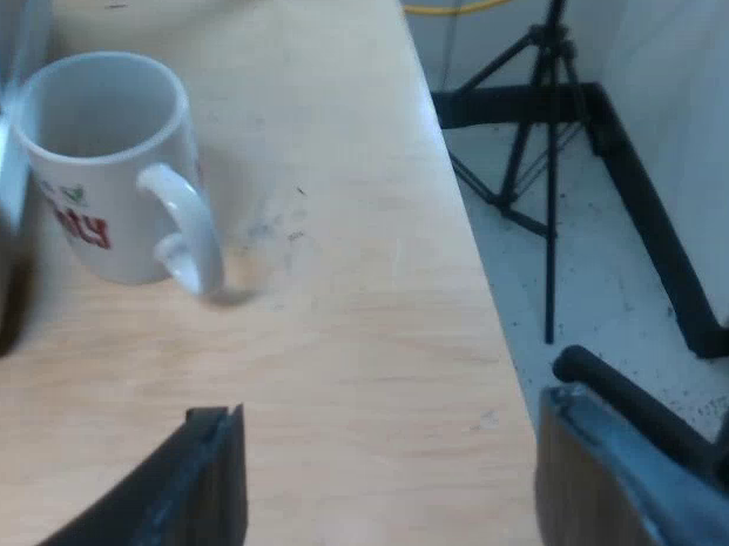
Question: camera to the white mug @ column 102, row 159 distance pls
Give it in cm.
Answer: Its depth is about 33.6 centimetres.

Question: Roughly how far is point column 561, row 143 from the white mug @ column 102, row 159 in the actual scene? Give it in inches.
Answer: My estimate is 54.2 inches.

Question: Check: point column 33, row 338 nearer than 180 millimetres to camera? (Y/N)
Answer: N

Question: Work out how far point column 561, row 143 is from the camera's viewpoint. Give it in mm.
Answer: Looks like 1576 millimetres.

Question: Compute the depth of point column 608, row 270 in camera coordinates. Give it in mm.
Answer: The camera is 1376 millimetres from point column 608, row 270.

